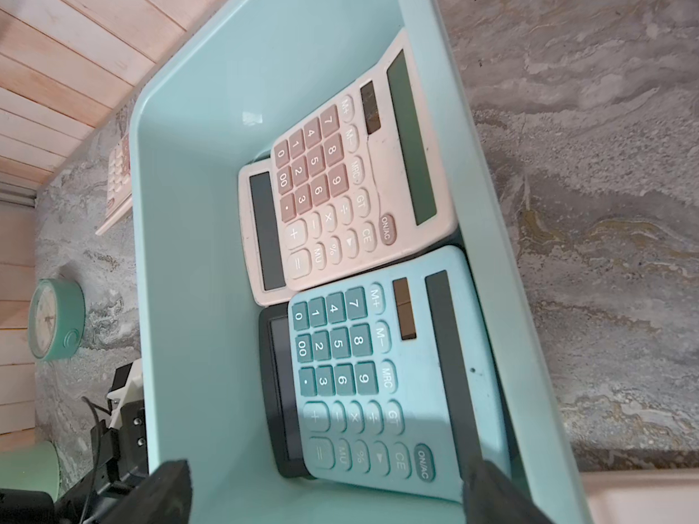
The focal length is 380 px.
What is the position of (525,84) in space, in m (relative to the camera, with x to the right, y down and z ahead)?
(0.120, -0.113, 0.265)

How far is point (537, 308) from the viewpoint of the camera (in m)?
0.249

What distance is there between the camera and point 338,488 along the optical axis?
0.826ft

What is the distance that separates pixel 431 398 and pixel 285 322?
131 mm

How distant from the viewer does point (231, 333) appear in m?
0.278

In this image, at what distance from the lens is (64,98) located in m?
0.593

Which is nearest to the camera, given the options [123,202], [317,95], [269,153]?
[317,95]

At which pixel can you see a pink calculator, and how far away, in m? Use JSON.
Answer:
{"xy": [337, 179], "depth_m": 0.259}

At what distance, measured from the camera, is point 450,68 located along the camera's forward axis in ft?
0.470

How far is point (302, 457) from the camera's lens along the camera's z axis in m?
0.270

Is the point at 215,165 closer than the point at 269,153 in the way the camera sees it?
Yes

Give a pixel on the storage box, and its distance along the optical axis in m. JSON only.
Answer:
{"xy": [221, 109], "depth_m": 0.280}

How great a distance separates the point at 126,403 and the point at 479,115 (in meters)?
0.378

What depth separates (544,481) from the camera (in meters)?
0.114

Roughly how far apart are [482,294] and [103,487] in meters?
0.355

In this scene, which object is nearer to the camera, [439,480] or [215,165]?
[439,480]

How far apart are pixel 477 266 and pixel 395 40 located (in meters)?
0.161

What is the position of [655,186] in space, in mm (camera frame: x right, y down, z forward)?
(173, -40, 224)

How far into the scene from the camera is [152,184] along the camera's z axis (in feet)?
0.832
